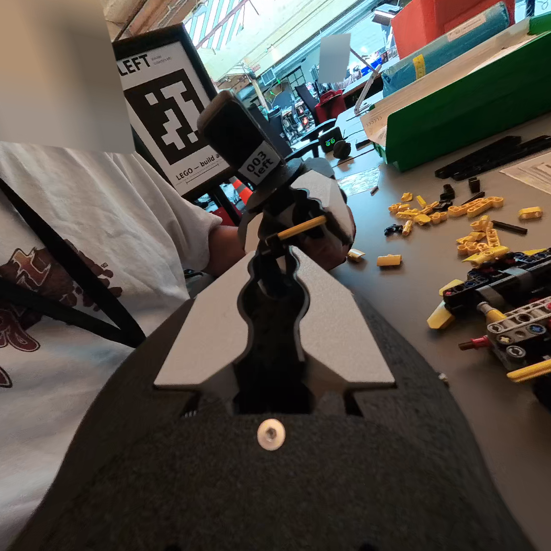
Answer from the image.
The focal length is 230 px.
Comparing the yellow axle seen at (301, 228) with the green bin seen at (461, 119), the nearer to the camera is the yellow axle.
Given the surface at (296, 310) and the surface at (352, 103), the farther one from the lens is the surface at (352, 103).
The surface at (269, 38) has a depth from the camera of four hundred seventy-two centimetres.
